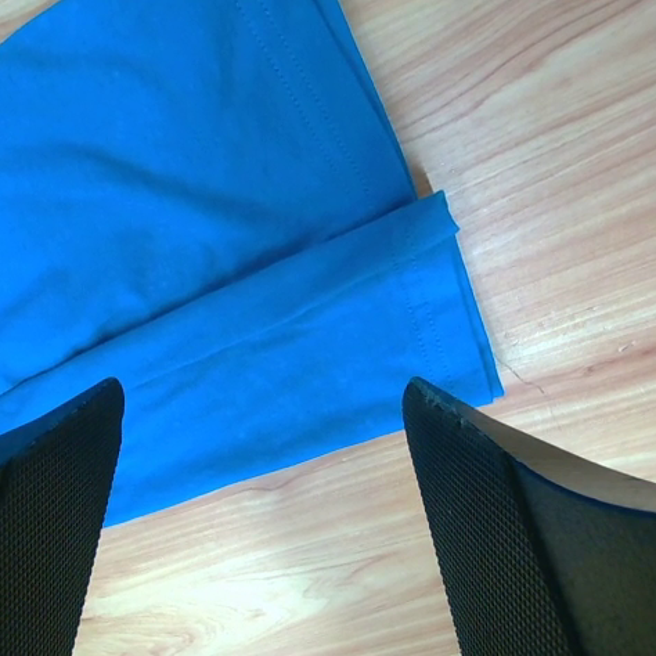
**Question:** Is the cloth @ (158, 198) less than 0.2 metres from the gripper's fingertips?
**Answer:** yes

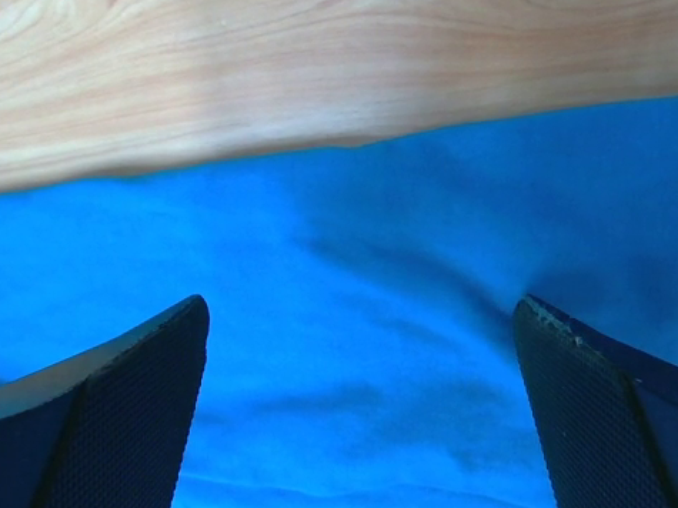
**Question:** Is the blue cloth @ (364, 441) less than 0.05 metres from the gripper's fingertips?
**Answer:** no

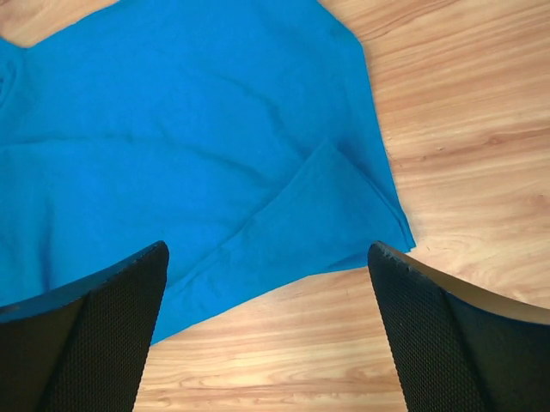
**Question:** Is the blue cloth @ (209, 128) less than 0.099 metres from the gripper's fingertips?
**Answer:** no

